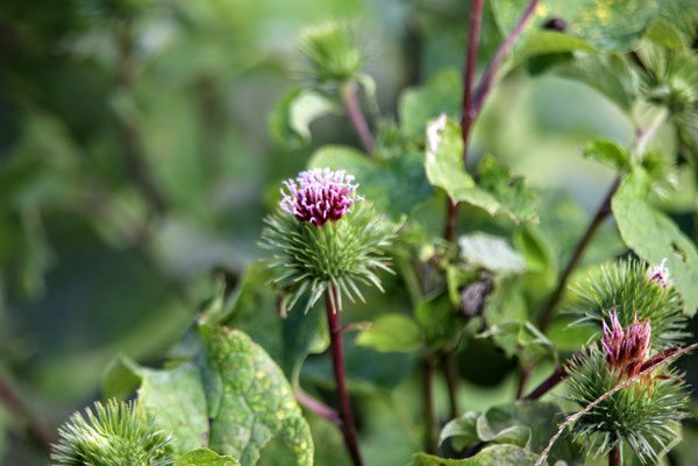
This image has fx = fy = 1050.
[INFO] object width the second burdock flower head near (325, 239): 24 millimetres
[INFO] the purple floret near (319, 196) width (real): 14 millimetres
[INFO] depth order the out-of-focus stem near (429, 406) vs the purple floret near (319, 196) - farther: the out-of-focus stem
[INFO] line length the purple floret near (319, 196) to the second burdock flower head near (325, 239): 8 millimetres
